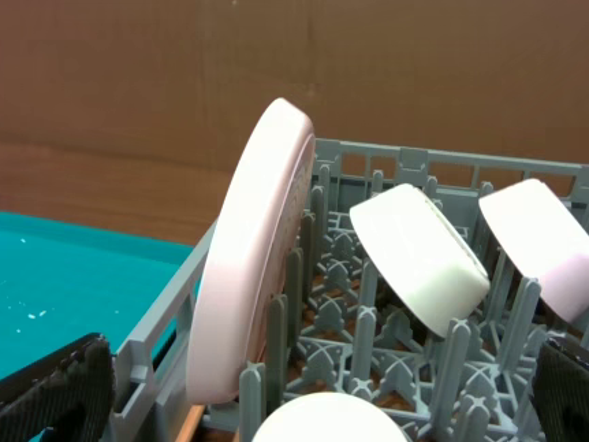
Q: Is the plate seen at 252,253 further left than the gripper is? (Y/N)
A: Y
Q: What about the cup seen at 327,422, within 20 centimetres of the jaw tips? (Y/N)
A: Y
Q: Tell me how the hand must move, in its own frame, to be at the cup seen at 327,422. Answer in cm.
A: right: 0.2 centimetres; down: 6.5 centimetres; forward: 3.6 centimetres
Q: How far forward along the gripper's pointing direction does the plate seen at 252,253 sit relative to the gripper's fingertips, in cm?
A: about 8.7 centimetres
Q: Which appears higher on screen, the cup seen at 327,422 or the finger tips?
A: the finger tips
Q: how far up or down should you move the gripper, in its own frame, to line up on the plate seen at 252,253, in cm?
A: down: 2.8 centimetres
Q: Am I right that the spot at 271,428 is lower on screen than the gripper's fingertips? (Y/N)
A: Y
